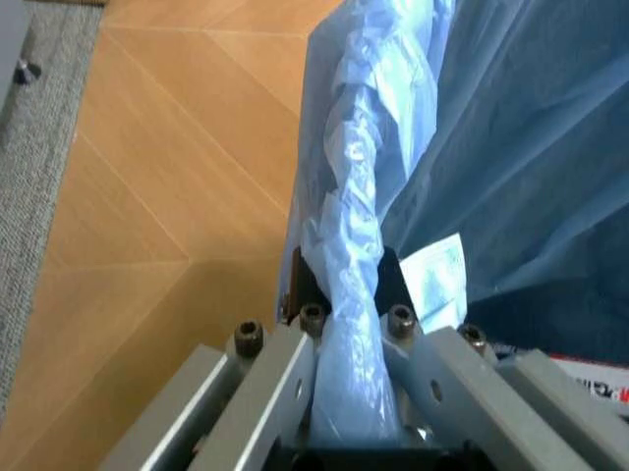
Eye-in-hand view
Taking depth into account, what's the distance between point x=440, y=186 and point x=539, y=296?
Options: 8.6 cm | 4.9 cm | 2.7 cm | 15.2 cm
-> 8.6 cm
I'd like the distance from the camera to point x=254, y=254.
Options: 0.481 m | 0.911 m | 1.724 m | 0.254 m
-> 0.481 m
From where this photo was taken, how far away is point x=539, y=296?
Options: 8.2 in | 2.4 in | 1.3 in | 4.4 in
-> 8.2 in
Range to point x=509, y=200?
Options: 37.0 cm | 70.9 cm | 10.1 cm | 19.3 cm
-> 19.3 cm
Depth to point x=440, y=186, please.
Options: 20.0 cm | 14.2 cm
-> 20.0 cm
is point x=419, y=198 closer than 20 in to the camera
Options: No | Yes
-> Yes
